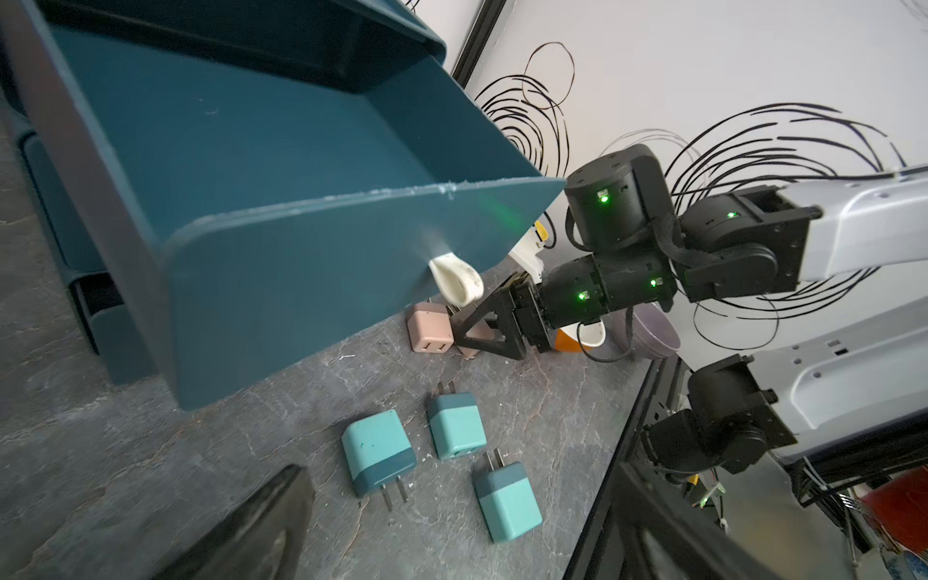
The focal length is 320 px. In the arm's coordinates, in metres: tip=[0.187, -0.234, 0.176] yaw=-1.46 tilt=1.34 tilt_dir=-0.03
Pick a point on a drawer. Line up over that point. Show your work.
Drawer: at (300, 281)
Spot straight below the gripper: (319, 577)
Offset right in the picture ≈ -0.059 m
Offset up in the picture ≈ 0.025 m
Picture right, in the arm's axes = (cos(yaw), sin(yaw)) = (cos(-1.46), sin(-1.46)) = (0.111, -0.994)
Picture up, in the arm's axes = (-sin(yaw), cos(yaw)) = (0.994, 0.111)
Move = offset right × picture right + offset up × picture up = -0.059 × (0.111, -0.994) + 0.025 × (0.994, 0.111) = (0.018, 0.061) m
New position = tip + move = (0.187, -0.234) + (0.018, 0.061) = (0.205, -0.173) m
Distance to move = √(0.018² + 0.061²) = 0.064 m
Lined up before moving (within 0.02 m)? 0.064 ≥ 0.02, so no
